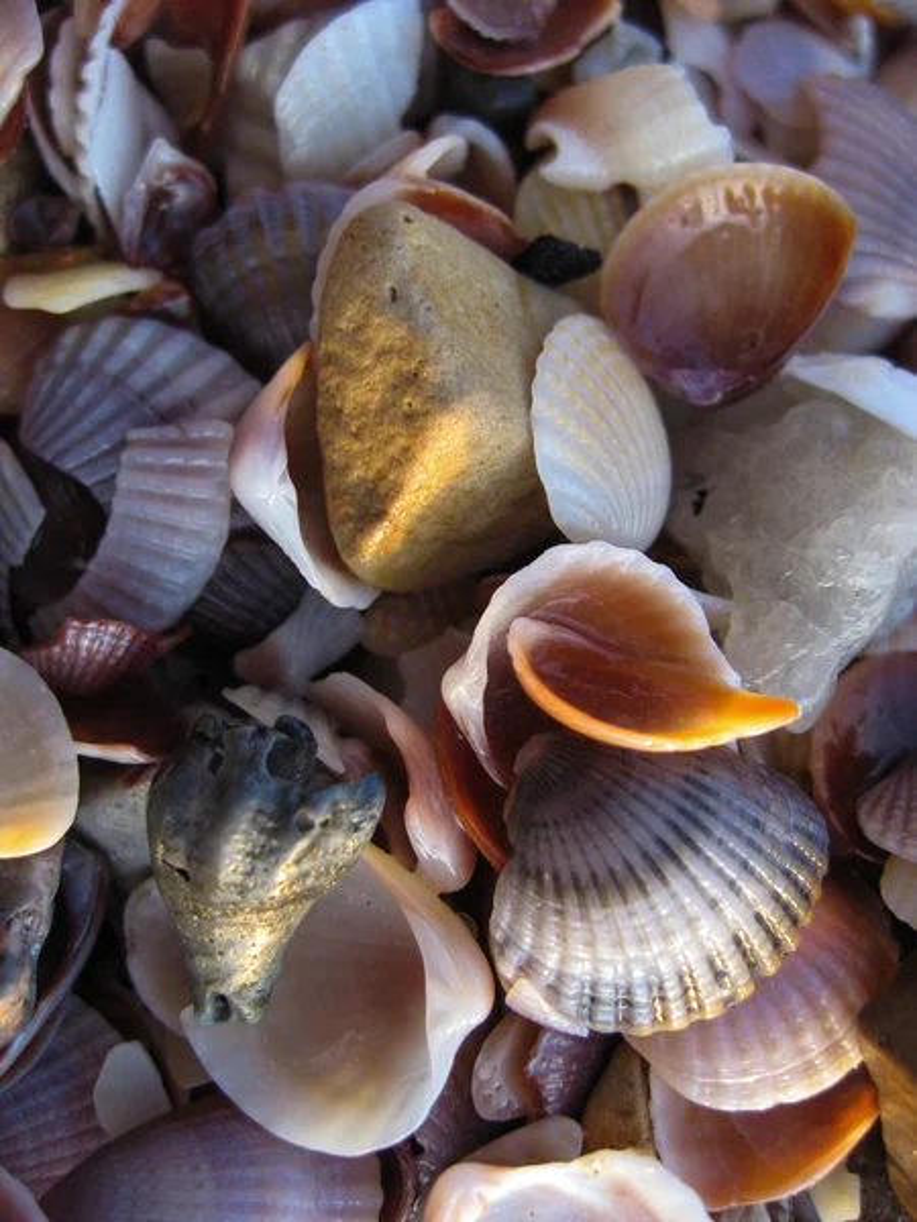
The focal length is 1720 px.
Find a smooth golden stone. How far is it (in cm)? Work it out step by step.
Location: (428, 402)
Opposite edges: (412, 206), (433, 585)
Span in pixels = √((433 - 412)² + (585 - 206)²) = 380 px
True span ≈ 2.6 cm
Distance = focal length × true span / span in pixels = 1720 × 2.6 / 380 = 11.8 cm
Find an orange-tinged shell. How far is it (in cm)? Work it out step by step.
Location: (726, 278)
Opposite edges: (634, 359), (828, 188)
Span in pixels = √((828 - 634)² + (359 - 188)²) = 259 px
True span ≈ 1.9 cm
Distance = focal length × true span / span in pixels = 1720 × 1.9 / 259 = 12.6 cm
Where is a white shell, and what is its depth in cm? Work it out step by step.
Location: (598, 436)
Opposite edges: (569, 318), (626, 546)
Span in pixels = √((626 - 569)² + (546 - 318)²) = 235 px
True span ≈ 1.6 cm
Distance = focal length × true span / span in pixels = 1720 × 1.6 / 235 = 11.7 cm
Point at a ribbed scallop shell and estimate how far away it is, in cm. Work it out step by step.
Location: (651, 882)
Opposite edges: (492, 931), (826, 834)
Span in pixels = √((826 - 492)² + (931 - 834)²) = 348 px
True span ≈ 2.3 cm
Distance = focal length × true span / span in pixels = 1720 × 2.3 / 348 = 11.4 cm
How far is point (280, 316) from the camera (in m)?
0.129
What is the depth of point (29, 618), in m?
0.127
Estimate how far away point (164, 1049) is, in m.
0.126
